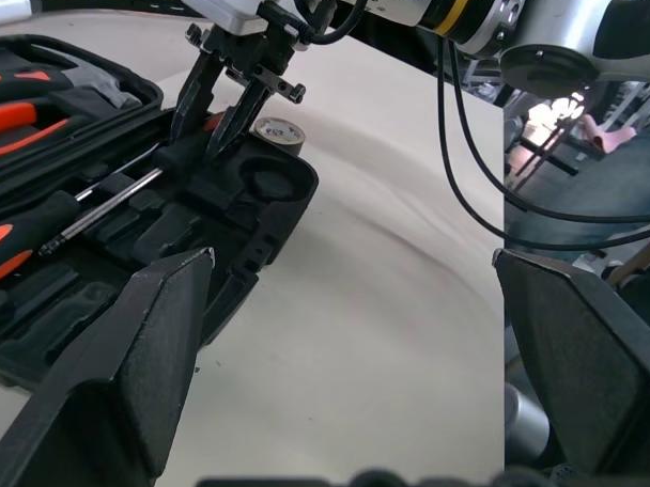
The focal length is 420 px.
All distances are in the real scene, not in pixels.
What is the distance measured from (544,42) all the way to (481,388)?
226mm

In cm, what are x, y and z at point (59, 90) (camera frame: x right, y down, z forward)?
(-19.7, -11.4, 30.5)

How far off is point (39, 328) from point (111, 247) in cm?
5.8

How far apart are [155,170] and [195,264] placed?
0.20 metres

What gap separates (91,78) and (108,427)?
12.99 inches

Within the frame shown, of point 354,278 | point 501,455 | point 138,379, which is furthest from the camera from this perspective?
point 354,278

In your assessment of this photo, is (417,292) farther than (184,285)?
Yes

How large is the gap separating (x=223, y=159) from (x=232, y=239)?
0.07 metres

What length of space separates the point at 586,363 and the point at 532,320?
0.02m

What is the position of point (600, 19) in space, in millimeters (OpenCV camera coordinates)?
(174, -142, 264)

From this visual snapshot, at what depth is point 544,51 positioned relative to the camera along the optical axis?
27.5cm

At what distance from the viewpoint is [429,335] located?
27.9 cm

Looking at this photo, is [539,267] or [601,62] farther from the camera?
[601,62]

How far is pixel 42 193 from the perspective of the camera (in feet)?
0.76

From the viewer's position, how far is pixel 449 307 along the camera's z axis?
307 mm

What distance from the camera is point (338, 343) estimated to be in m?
0.25

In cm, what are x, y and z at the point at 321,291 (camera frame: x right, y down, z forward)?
(-0.3, 3.1, 27.7)

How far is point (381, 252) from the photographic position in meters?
0.33

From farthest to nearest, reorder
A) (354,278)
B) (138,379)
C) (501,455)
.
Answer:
(354,278) > (501,455) > (138,379)

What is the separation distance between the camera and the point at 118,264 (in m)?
0.22

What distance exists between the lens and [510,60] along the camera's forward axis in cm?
29.5

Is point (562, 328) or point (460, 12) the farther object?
point (460, 12)

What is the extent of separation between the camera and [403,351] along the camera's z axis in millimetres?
262
